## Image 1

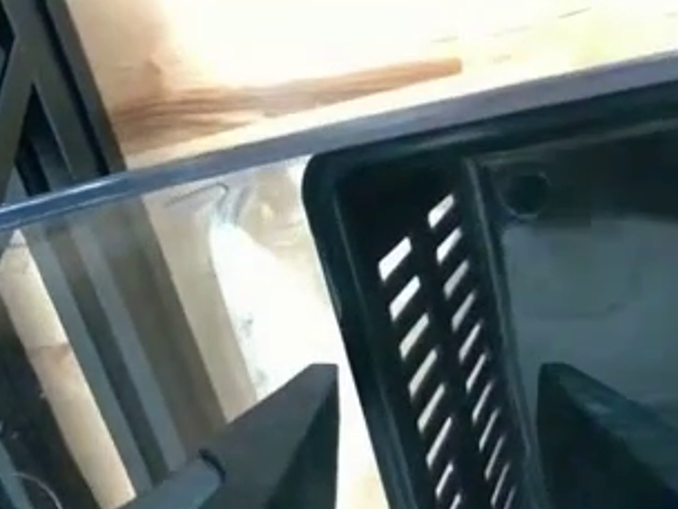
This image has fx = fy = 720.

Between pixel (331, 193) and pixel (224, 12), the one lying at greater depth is pixel (224, 12).
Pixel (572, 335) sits 146 millimetres from the camera.
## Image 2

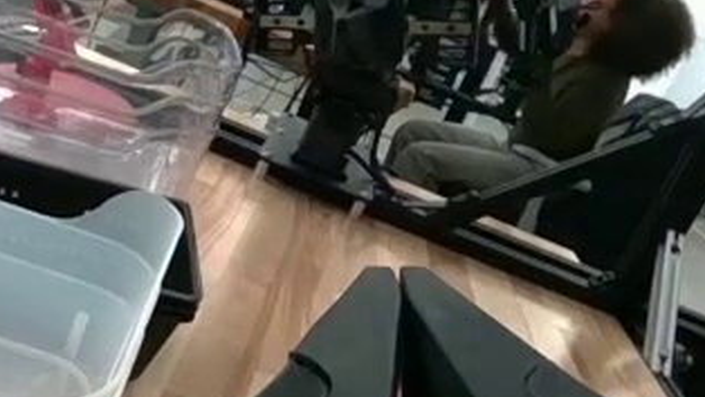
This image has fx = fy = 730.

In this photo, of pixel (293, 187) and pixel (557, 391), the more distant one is pixel (293, 187).
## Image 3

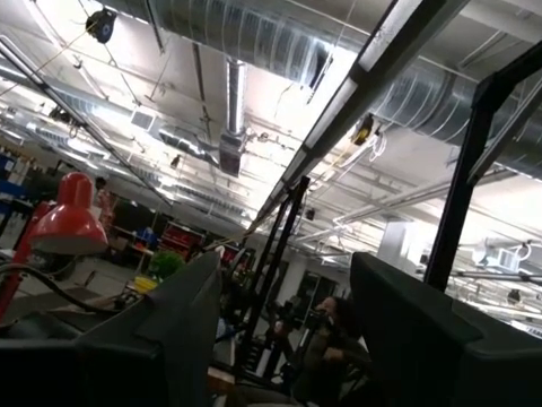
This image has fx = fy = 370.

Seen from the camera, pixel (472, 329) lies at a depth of 64 millimetres.
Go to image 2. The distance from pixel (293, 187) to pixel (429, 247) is 159 millimetres.
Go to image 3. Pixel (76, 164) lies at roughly 5803 millimetres from the camera.
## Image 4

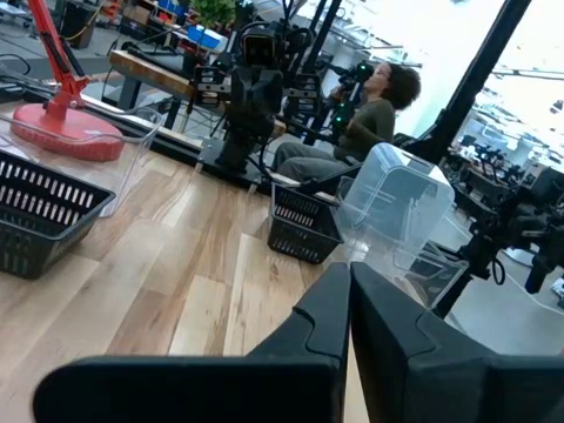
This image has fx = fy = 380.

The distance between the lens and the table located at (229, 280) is 465 millimetres.
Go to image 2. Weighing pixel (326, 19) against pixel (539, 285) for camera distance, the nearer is pixel (326, 19).
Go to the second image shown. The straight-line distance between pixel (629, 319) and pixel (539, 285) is 106 millimetres.
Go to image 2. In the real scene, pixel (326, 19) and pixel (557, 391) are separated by 630 millimetres, point to point.
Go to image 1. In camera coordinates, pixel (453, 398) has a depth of 125 millimetres.
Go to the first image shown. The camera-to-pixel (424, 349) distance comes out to 115 millimetres.
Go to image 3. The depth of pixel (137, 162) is 5885 millimetres.
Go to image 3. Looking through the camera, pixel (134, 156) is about 5876 millimetres away.
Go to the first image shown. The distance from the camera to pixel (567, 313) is 144 millimetres.
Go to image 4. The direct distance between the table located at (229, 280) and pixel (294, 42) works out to 440 millimetres.
